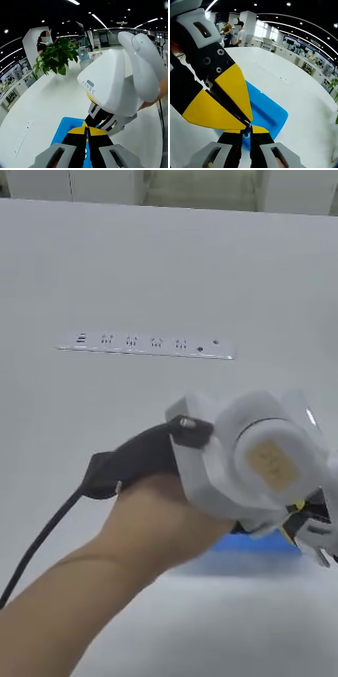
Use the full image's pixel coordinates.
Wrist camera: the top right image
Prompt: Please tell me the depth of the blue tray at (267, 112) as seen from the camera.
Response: about 0.20 m

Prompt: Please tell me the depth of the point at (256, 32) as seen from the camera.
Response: about 3.77 m

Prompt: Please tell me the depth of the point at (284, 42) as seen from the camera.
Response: about 3.91 m

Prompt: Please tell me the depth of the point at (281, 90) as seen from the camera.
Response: about 0.31 m

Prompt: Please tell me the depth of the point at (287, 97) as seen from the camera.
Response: about 0.29 m

